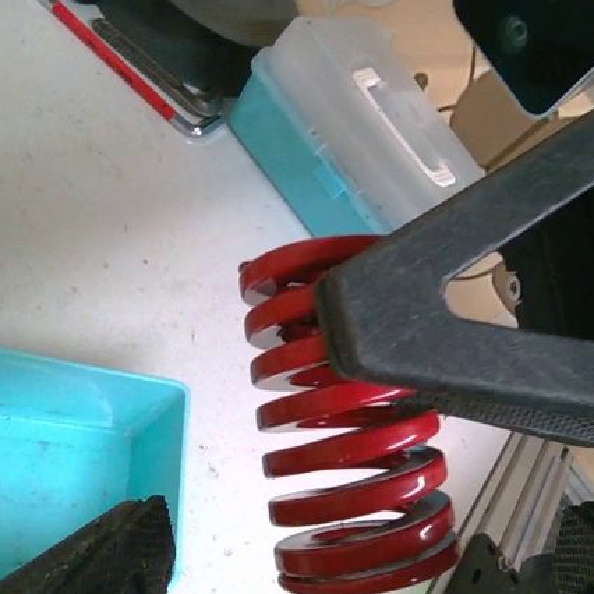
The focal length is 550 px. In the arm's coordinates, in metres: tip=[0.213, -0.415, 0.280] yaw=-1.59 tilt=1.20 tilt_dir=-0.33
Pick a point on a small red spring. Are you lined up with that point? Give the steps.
Small red spring: pixel (350, 558)
Going straight down, the gripper lands at: (371, 532)
Offset right in the image ~ -0.012 m
Offset up in the image ~ -0.008 m
Image right, in the arm's axes = (cos(yaw), sin(yaw)) = (cos(-1.59), sin(-1.59)) = (-0.019, -1.000)
Image up, in the arm's axes = (-sin(yaw), cos(yaw)) = (1.000, -0.019)
Move = offset right * image right + offset up * image up = -0.012 * (-0.019, -1.000) + (-0.008) * (1.000, -0.019) = (-0.008, 0.012) m
New position = tip + move = (0.213, -0.415) + (-0.008, 0.012) = (0.205, -0.403) m
Length of the move = sqrt((-0.008)**2 + 0.012**2) = 0.014 m
Lined up (within 0.02 m)? 0.014 < 0.02, so yes
